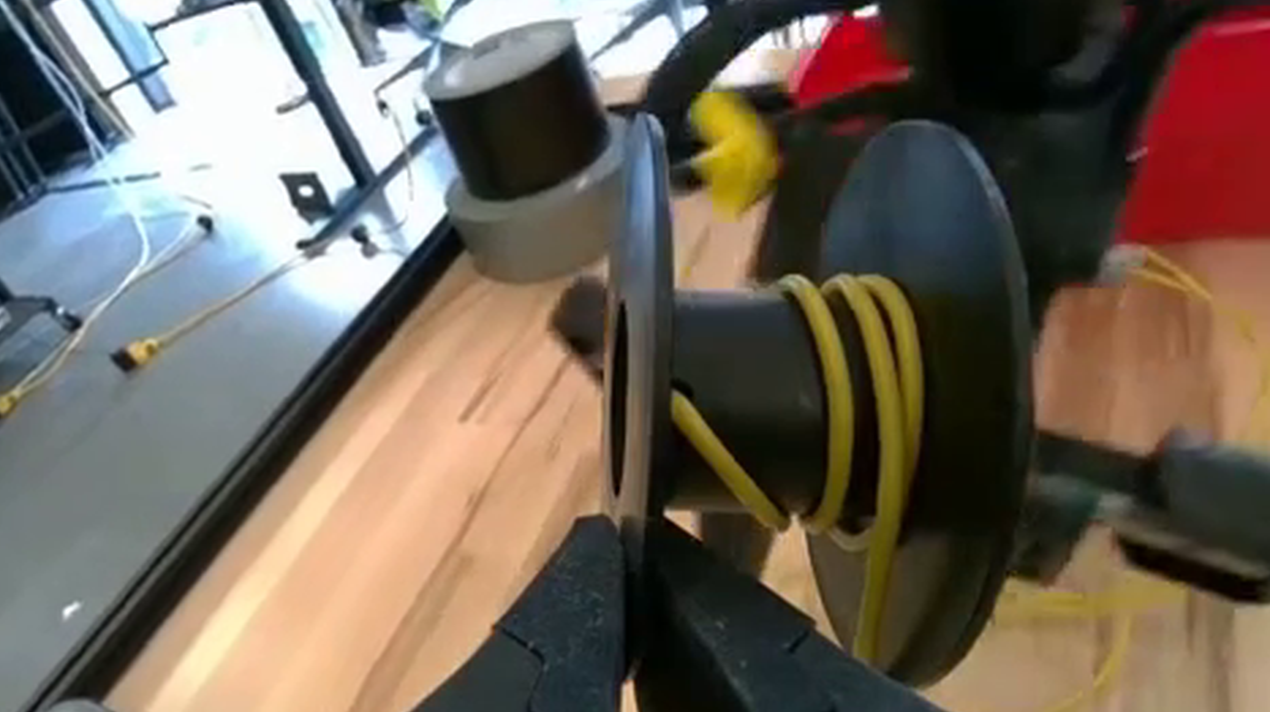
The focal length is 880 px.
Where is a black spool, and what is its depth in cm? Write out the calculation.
Location: (512, 96)
Opposite edges: (446, 143), (594, 81)
Span in the image = sqrt((594 - 446)^2 + (143 - 81)^2) = 160 px
Real span: about 10.0 cm
Distance = focal length * real span / span in the image = 880 * 10.0 / 160 = 55.0 cm
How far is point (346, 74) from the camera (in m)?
3.243
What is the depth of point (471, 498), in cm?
44.2
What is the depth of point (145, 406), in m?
2.352
